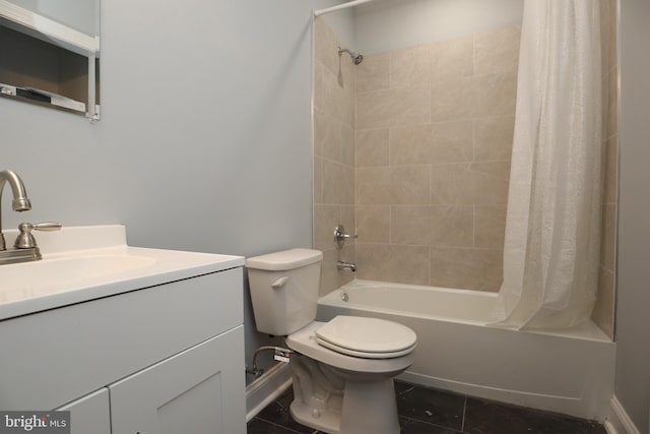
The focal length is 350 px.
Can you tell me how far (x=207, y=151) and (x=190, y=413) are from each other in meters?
0.92

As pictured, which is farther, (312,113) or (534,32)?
(312,113)

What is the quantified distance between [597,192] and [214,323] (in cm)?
170

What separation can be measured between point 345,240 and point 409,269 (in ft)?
1.70

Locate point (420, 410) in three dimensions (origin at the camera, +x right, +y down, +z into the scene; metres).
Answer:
(0.45, 0.90, 1.62)

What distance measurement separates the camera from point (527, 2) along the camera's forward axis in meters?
1.70

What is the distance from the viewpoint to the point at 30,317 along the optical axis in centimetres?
47

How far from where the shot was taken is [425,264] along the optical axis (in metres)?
2.46

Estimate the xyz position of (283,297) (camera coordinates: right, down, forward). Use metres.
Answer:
(-0.18, 0.34, 1.49)

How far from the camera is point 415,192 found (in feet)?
8.11

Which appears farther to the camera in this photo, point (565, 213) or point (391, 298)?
point (391, 298)

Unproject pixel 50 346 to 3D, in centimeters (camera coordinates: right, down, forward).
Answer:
(-39, 18, 50)

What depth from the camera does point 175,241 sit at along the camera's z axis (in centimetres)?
122

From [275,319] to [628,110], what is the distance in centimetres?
166

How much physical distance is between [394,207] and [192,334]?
2.00 m

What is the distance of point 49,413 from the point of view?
50cm

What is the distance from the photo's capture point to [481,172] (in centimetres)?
229

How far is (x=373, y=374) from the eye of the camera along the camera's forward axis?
1.30 m

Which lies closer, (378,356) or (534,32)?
(378,356)

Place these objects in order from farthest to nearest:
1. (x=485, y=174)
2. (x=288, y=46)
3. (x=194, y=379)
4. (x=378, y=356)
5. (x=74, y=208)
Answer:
1. (x=485, y=174)
2. (x=288, y=46)
3. (x=378, y=356)
4. (x=74, y=208)
5. (x=194, y=379)

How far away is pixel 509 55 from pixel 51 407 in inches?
105

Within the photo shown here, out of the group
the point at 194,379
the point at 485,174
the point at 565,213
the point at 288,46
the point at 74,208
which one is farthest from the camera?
the point at 485,174

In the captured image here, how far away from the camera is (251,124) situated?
1.57 metres
